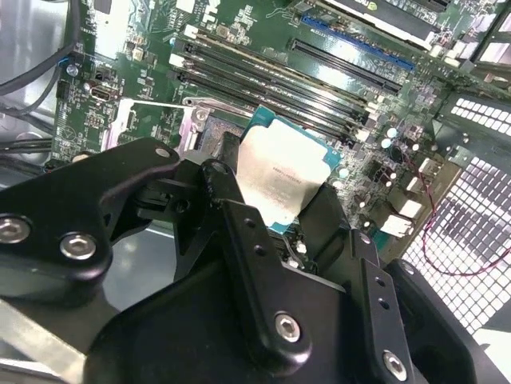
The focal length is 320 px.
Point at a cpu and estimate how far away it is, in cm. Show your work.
Location: (279, 178)
Opposite edges: (239, 146), (312, 196)
Apparent size = √((312 - 239)² + (196 - 146)²) = 88 px
Physical size ≈ 4.2 cm
Depth = focal length · physical size / apparent size = 320 · 4.2 / 88 = 15.3 cm
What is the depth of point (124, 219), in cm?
9.7
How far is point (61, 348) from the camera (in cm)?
5.4
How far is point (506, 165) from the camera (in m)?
0.206
